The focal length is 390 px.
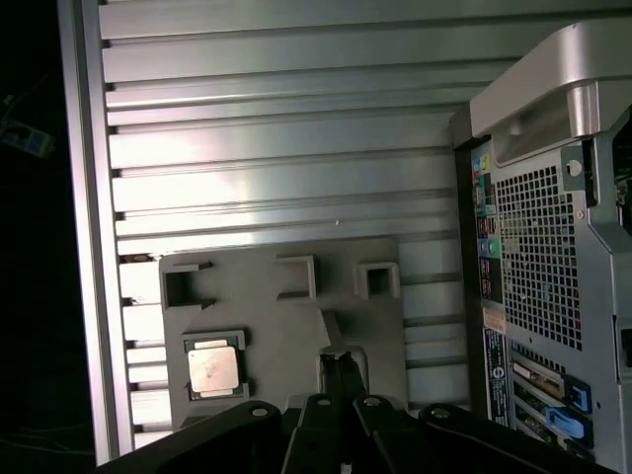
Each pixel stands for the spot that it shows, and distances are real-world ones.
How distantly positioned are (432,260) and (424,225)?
33 millimetres

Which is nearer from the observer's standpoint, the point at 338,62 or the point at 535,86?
the point at 535,86

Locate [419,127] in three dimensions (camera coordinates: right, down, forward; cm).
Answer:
(9.7, -10.8, 36.1)

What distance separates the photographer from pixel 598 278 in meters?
0.206

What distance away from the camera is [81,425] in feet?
3.904

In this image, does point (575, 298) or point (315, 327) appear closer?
point (575, 298)

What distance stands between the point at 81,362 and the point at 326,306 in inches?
44.94

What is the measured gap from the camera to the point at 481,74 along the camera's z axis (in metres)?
0.361

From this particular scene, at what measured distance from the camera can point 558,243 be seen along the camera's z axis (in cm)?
23.9

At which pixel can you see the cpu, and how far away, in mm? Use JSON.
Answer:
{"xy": [214, 368], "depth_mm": 340}

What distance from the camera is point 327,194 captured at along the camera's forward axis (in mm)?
361

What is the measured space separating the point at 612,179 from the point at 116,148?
37.7 centimetres

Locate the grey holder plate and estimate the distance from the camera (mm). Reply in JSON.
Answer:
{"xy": [287, 316], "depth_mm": 355}

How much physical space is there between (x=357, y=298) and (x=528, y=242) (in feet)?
0.489

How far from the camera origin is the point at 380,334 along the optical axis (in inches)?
14.14

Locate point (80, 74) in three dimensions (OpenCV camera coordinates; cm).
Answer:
(-21.5, -15.6, 35.6)

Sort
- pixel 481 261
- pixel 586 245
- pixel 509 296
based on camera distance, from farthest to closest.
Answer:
pixel 481 261 → pixel 509 296 → pixel 586 245

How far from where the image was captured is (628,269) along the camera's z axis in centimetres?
19.6

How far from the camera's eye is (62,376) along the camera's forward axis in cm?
118.5
